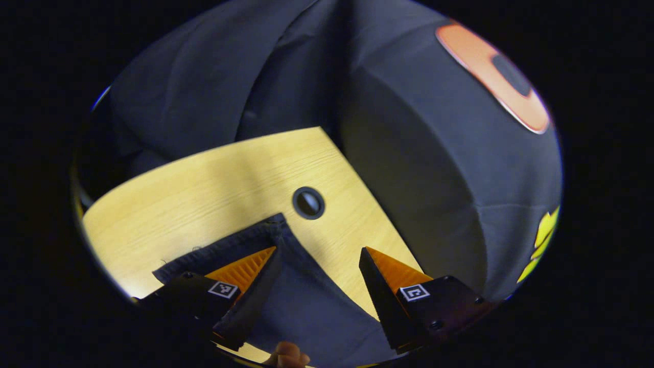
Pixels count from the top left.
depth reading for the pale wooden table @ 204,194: 182mm.
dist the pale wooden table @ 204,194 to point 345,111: 332mm.
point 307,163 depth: 317mm.
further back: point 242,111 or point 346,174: Point 242,111.
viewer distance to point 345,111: 331mm.
